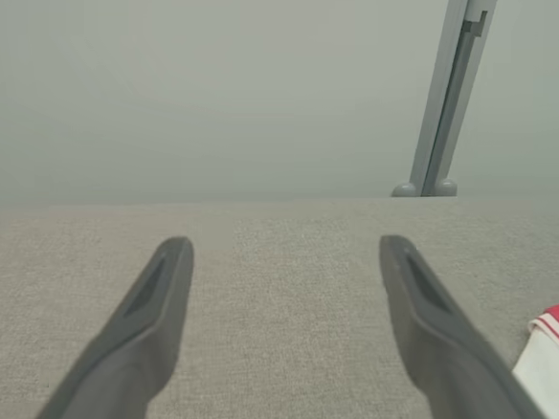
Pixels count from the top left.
Estimate how far from the lens pixel [342, 280] is. Reply in plain English.
Relative to the camera, pixel [342, 280] sits at a depth of 31 cm.
Estimate how far from the lens pixel [425, 134] is. Reply in plain English.
The camera is separated from pixel [425, 134] by 73 cm.
When you look at this picture and think about how far things are from the camera, which would you say is nearer, pixel [200, 218] or pixel [273, 66]? Reply in plain English.
Out of pixel [200, 218] and pixel [273, 66], closest to the camera is pixel [200, 218].
